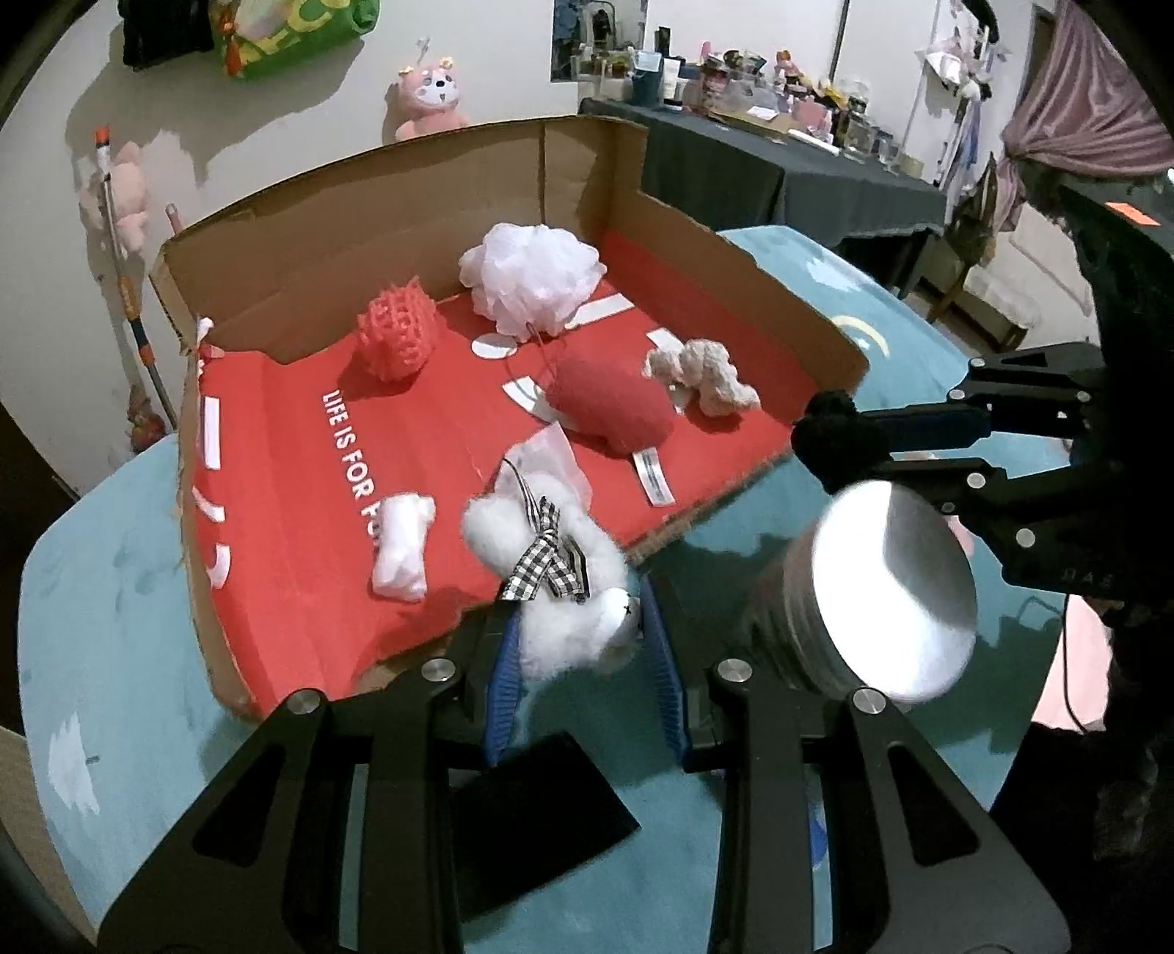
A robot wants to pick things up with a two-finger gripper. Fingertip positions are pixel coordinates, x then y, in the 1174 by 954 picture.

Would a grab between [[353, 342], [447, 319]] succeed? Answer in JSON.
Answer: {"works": true}

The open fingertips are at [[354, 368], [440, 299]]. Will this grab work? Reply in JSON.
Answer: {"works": true}

